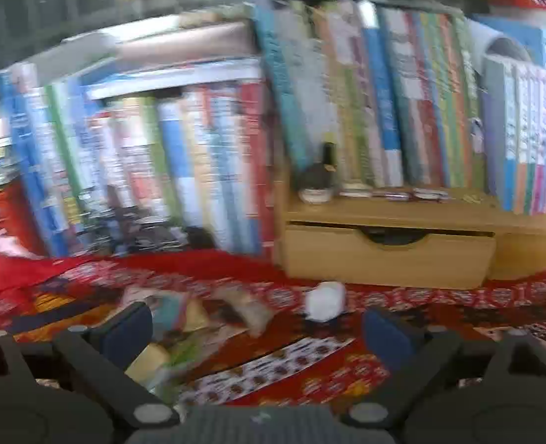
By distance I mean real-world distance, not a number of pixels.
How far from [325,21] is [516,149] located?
23.9 cm

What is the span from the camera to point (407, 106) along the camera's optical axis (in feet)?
1.23

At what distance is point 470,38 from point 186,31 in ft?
1.00

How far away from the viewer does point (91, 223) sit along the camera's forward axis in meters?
0.46

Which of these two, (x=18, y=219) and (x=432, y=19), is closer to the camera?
(x=432, y=19)

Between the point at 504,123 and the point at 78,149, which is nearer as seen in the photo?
the point at 504,123

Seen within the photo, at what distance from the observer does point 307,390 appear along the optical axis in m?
0.31

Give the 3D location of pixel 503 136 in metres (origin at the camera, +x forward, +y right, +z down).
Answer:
(0.328, 0.243, -0.089)

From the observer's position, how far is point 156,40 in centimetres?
36.2

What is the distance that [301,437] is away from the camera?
0.167 ft

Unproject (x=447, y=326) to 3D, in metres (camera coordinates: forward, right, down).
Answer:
(0.347, 0.183, 0.109)

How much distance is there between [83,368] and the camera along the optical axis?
0.222 feet

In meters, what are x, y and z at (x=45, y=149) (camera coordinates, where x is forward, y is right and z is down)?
(0.404, -0.290, -0.093)

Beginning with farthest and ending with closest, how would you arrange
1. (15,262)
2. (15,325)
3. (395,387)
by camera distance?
(15,262), (15,325), (395,387)

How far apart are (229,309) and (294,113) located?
22.4 cm

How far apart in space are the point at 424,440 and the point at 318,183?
34.3cm

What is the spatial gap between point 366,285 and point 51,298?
0.40m

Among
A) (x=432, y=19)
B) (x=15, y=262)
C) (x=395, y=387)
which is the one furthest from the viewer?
(x=15, y=262)

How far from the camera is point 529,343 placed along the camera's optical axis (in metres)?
0.07

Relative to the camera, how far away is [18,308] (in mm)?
398

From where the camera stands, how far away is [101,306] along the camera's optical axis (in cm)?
41.0

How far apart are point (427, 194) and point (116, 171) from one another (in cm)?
37.9

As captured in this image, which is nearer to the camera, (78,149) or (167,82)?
(167,82)
